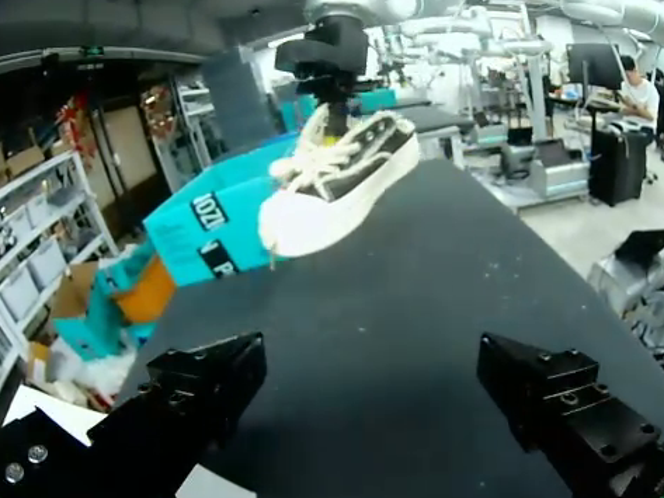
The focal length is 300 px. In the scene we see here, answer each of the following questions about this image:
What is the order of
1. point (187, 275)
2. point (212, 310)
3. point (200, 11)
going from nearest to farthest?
point (212, 310) → point (187, 275) → point (200, 11)

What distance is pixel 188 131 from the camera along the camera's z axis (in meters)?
3.178

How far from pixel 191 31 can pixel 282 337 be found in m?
4.697

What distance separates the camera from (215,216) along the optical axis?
1.609 ft

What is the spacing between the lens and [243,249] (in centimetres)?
52.4

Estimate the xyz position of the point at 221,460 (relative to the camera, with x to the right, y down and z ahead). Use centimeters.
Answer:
(-12.0, 21.4, 23.0)

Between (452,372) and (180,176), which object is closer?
(452,372)

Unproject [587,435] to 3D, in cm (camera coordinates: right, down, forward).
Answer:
(5.0, 4.1, 3.5)

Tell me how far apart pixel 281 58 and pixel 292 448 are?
1.288 ft

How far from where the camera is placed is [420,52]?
193.1 centimetres

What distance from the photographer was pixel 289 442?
240 millimetres

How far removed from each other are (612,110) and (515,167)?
99.5 centimetres

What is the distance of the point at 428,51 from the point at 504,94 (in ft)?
6.140

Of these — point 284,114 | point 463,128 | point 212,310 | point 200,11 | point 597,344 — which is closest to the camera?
point 597,344

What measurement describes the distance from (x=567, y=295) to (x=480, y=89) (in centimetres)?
388.1

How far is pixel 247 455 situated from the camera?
234 millimetres

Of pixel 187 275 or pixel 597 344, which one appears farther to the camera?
pixel 187 275

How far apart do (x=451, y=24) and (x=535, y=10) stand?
4.399 m

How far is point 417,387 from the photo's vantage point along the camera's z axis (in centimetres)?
25.5

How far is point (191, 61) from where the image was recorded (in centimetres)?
342.9

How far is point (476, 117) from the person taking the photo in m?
2.970

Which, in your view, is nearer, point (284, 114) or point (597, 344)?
point (597, 344)

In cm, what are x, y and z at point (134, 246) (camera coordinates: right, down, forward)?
(-115.2, -0.2, 144.2)
